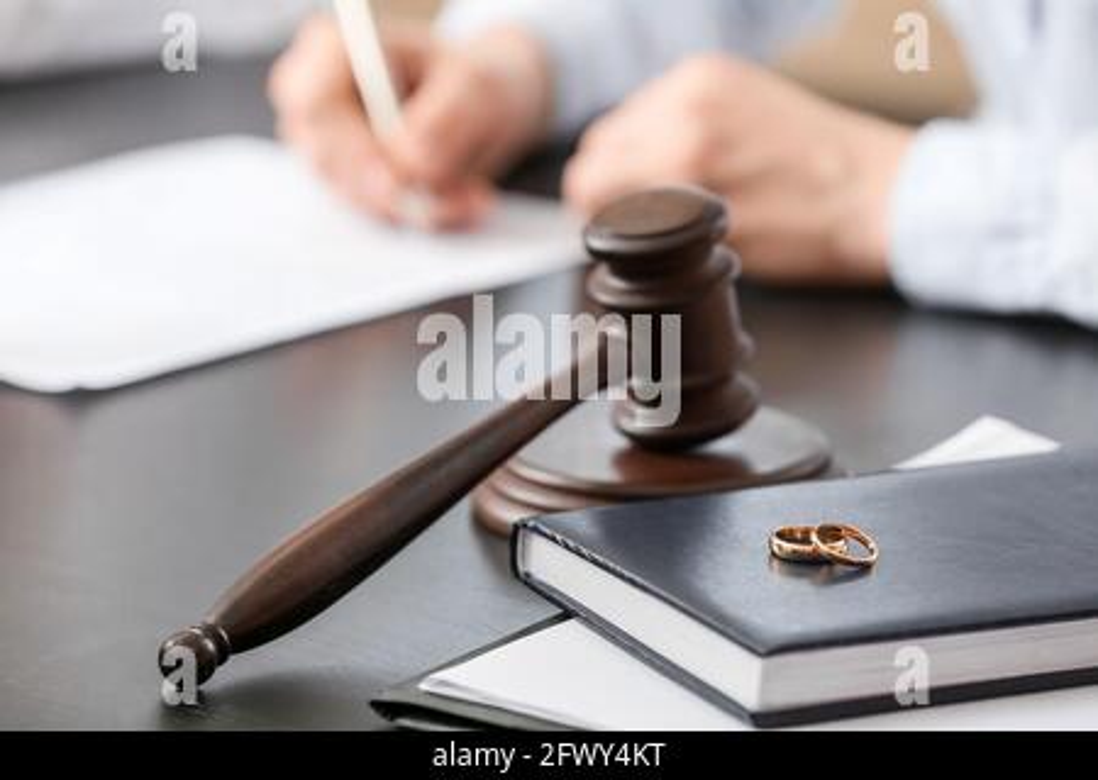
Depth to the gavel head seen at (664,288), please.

112.6cm.

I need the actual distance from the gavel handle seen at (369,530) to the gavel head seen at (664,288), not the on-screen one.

15.2cm.

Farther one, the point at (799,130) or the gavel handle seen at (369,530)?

The point at (799,130).

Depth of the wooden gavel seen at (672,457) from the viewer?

114.9cm.

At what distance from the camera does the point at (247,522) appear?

114.8cm.

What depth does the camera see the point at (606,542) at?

101.4cm.

